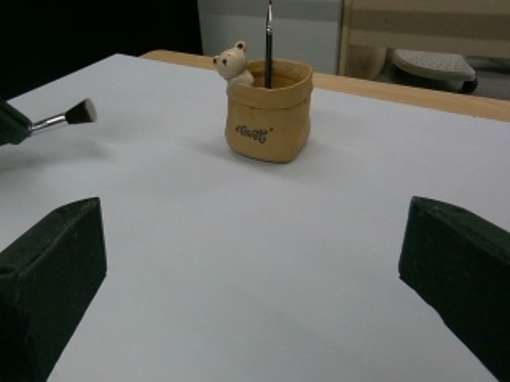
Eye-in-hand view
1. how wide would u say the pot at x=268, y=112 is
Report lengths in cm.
7.4 cm, roughly.
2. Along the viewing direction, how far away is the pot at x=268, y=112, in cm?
About 30.0 cm from the camera.
